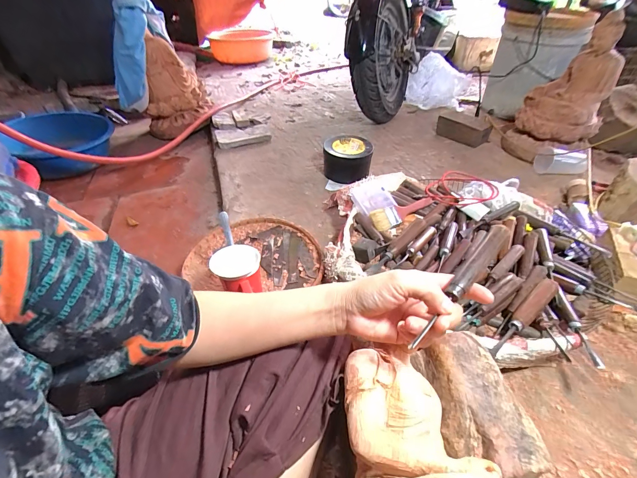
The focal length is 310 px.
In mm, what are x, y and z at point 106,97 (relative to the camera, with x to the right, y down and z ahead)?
(-1089, -729, 1606)

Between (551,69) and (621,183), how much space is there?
2.740 feet

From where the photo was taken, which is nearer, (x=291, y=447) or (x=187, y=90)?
(x=291, y=447)

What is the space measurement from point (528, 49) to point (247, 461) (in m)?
1.689

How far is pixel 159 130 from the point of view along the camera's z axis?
1.408 meters

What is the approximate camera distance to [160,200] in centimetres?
103.1

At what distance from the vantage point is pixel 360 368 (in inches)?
12.45

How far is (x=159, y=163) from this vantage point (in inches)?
49.28

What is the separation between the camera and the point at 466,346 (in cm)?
42.2

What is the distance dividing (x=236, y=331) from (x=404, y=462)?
18.2 cm

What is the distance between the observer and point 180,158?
128.3 centimetres

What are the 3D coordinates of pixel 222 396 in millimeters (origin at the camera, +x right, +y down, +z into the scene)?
(-95, 156, 309)

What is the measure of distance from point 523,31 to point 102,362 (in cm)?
172.0

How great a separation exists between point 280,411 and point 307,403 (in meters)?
0.030

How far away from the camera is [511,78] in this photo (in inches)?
54.56

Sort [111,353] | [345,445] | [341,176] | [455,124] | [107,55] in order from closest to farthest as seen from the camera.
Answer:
[111,353] → [345,445] → [341,176] → [455,124] → [107,55]

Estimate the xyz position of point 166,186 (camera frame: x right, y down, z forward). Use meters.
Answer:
(-0.534, -0.186, 1.095)

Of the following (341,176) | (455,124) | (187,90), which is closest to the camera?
(341,176)

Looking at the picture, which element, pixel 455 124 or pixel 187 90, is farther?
pixel 187 90

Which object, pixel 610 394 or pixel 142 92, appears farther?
pixel 142 92

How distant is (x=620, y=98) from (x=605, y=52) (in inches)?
9.97

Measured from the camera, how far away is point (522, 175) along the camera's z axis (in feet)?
3.362

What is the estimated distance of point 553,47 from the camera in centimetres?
124.8
